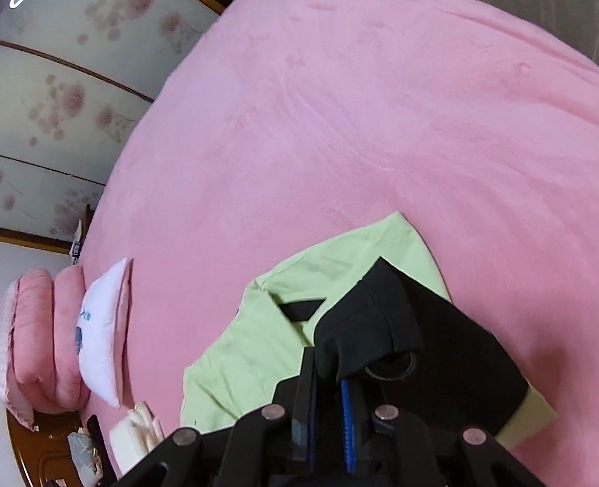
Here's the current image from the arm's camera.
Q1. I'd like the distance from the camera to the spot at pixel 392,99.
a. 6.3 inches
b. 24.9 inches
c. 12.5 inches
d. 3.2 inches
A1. c.

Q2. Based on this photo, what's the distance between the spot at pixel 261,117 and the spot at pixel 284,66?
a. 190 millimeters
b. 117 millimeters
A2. b.

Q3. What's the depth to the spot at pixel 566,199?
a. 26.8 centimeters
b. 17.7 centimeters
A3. b.

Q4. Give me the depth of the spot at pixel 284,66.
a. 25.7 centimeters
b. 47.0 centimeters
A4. b.

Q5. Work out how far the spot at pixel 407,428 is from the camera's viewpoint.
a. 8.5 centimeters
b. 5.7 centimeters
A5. b.

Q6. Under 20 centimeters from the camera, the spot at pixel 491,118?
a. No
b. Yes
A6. a.

